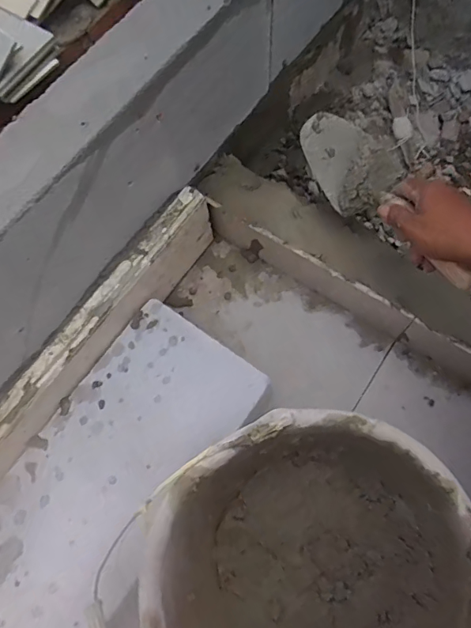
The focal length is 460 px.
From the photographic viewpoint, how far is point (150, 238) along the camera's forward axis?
1.881 feet

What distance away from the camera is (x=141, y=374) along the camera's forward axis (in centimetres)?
58.3

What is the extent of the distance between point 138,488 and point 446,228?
0.433 metres

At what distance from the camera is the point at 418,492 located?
45.1cm

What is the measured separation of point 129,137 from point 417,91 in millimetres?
589

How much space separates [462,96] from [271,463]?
0.710 meters

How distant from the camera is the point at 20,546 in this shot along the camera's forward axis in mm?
533

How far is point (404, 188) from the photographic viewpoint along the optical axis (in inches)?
18.77

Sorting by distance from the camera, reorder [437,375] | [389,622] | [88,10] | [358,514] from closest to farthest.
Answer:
[389,622] < [358,514] < [437,375] < [88,10]

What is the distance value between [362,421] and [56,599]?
37.8 centimetres

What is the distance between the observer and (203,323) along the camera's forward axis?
67.6 centimetres

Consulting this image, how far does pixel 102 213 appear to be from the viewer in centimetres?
49.4

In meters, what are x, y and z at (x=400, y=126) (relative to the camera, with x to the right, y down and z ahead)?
(0.284, -0.323, 0.763)

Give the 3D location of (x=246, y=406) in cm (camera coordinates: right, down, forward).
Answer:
(1.5, 11.1, 56.3)

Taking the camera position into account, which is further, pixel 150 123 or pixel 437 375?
pixel 437 375

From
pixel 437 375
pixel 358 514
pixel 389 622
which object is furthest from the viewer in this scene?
pixel 437 375

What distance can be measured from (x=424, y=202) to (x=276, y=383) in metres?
0.321

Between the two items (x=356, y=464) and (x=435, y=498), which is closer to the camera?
(x=435, y=498)

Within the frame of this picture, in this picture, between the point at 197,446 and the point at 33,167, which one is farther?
the point at 197,446

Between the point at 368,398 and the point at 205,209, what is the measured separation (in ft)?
1.113

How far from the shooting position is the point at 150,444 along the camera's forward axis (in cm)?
55.6

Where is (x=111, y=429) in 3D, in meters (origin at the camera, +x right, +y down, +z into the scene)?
(-0.147, 0.138, 0.564)

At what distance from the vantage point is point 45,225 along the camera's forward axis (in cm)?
43.1
